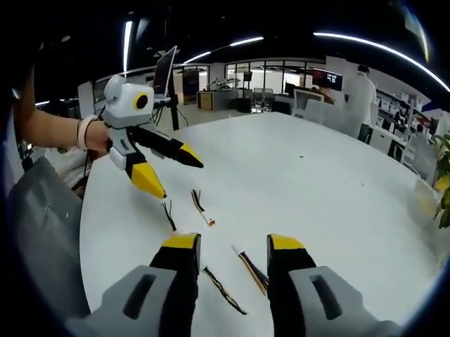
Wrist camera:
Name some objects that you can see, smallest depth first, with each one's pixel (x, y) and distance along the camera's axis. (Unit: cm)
- black orange wire bundle: [219, 285], 14.0 cm
- black orange wire bundle: [261, 279], 14.5 cm
- black orange wire bundle: [195, 195], 27.8 cm
- black computer monitor: [164, 66], 52.7 cm
- white chair: [314, 111], 92.5 cm
- white chair: [301, 97], 164.7 cm
- black computer monitor: [321, 78], 207.4 cm
- black computer monitor: [290, 88], 388.6 cm
- black computer monitor: [247, 75], 408.4 cm
- gray chair: [263, 98], 434.1 cm

